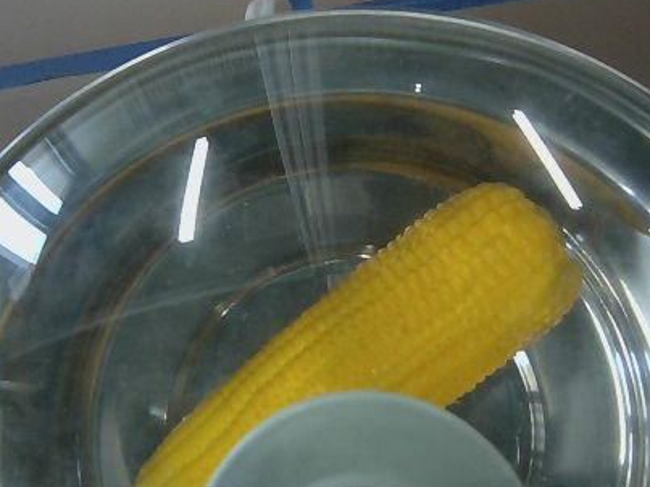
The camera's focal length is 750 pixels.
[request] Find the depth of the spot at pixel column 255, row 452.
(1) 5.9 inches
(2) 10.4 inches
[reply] 1
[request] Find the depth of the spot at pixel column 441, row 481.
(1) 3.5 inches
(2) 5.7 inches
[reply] 2
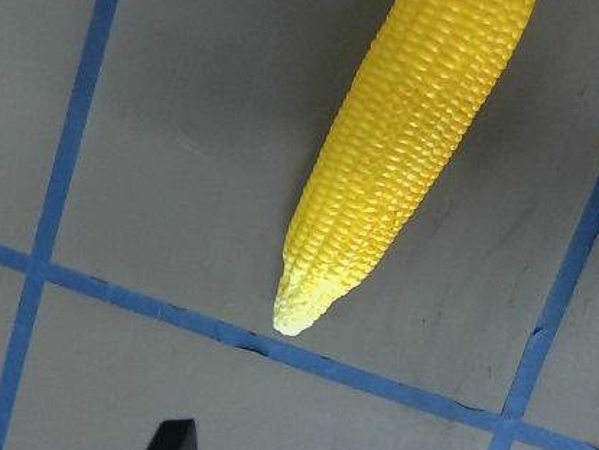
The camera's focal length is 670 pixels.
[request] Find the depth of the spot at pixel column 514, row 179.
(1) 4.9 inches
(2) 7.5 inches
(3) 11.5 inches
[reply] 3
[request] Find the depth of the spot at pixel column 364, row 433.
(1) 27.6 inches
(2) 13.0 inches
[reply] 2
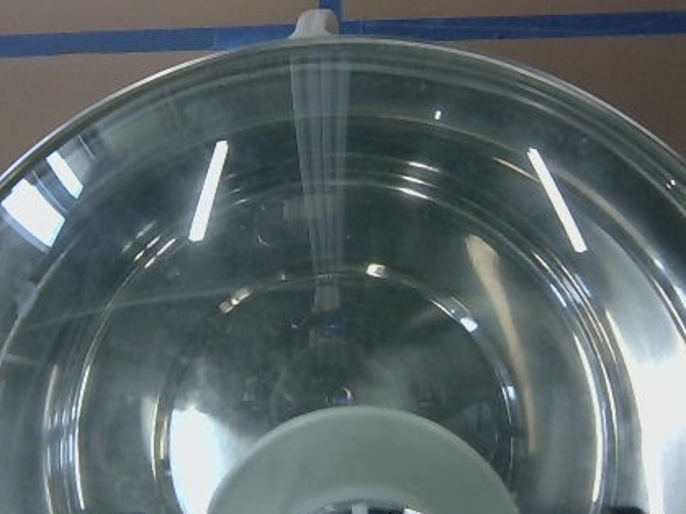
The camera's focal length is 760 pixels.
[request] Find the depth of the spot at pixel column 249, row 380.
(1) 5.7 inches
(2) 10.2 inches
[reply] 2
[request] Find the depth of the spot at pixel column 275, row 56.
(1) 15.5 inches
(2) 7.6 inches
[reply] 2
